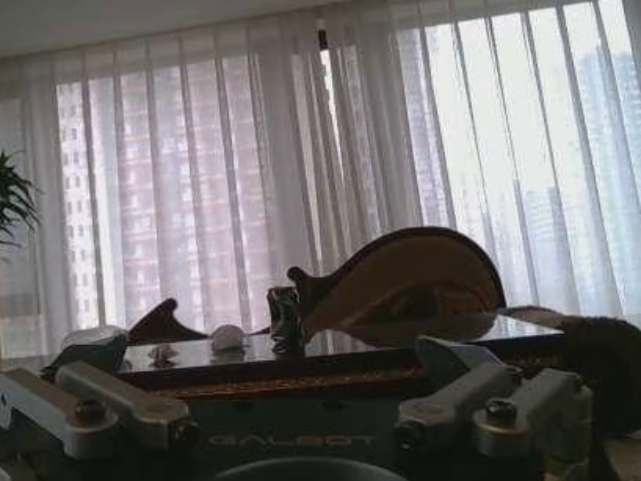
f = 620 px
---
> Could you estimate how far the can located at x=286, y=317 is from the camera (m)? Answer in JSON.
{"estimate_m": 1.06}
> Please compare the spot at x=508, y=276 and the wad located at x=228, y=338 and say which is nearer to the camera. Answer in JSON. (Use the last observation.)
{"estimate": "wad located at x=228, y=338"}
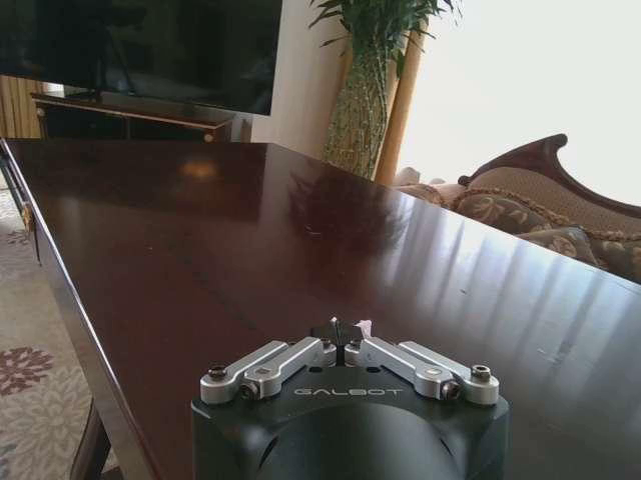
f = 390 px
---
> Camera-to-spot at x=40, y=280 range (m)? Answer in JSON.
{"estimate_m": 1.56}
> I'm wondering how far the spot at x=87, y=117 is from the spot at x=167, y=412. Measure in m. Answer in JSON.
{"estimate_m": 2.43}
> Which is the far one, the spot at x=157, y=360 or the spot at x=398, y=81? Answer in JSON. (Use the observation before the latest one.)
{"estimate": "spot at x=398, y=81"}
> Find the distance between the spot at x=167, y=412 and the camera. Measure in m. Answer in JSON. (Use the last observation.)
{"estimate_m": 0.17}
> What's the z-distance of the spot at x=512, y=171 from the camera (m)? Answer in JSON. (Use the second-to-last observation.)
{"estimate_m": 3.13}
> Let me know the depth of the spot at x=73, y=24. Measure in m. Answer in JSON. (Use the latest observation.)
{"estimate_m": 1.89}
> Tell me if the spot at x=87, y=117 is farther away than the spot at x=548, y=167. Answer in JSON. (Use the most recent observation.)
{"estimate": true}
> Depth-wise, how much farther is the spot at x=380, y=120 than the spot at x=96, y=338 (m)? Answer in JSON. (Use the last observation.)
{"estimate_m": 1.82}
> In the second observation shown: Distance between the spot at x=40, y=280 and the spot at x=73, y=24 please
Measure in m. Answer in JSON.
{"estimate_m": 1.27}
